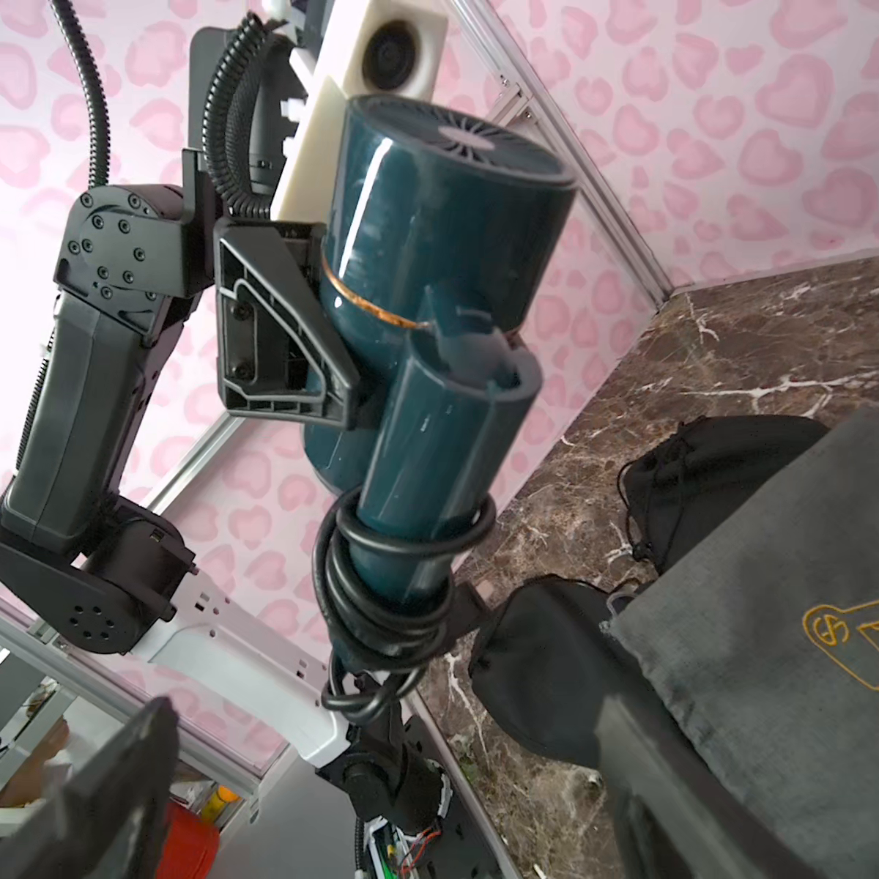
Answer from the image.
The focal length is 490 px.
> Suppose the dark teal hair dryer gets towed away from the grey pouch. Which side of the dark teal hair dryer is at the back, right or left?
Right.
> To find the dark teal hair dryer in the image after spotting the grey pouch, should I look left or right?
Left.
> Would the grey pouch need a longer hook than the dark teal hair dryer to pull it in to the camera?
Yes.
> If an ultrasonic sensor beside the lens pinged both, which echo would return first: the grey pouch or the dark teal hair dryer?
The dark teal hair dryer.
